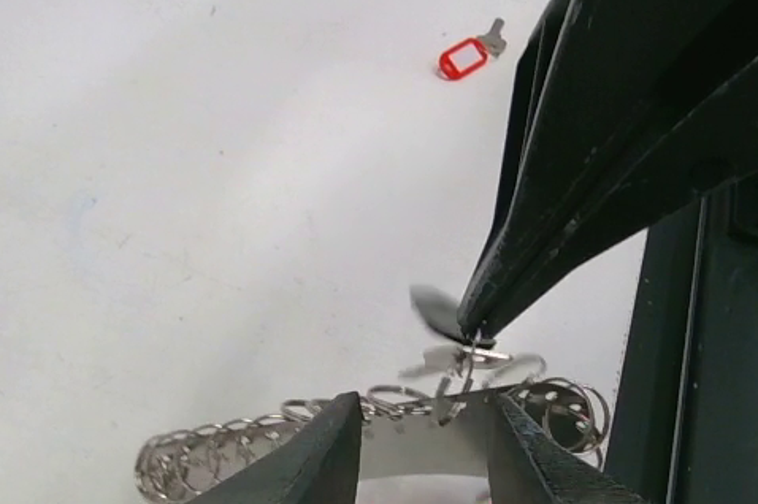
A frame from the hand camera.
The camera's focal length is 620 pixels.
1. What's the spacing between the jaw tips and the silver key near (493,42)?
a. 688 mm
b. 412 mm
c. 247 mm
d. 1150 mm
b. 412 mm
